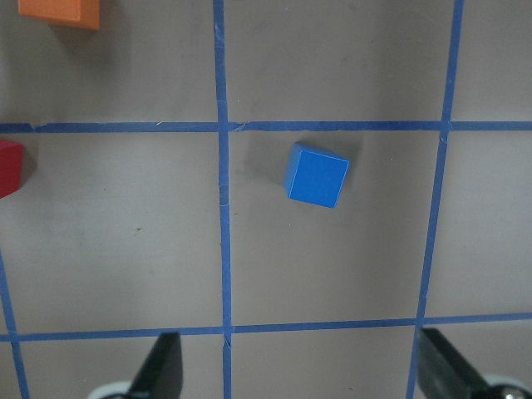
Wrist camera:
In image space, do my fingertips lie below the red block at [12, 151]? Yes.
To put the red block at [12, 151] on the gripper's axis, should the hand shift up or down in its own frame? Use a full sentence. In the tool frame, pointing straight at the red block at [12, 151] requires the gripper to move up.
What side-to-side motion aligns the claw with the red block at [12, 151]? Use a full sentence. For the fingers to line up with the red block at [12, 151], the hand should shift 0.257 m to the left.
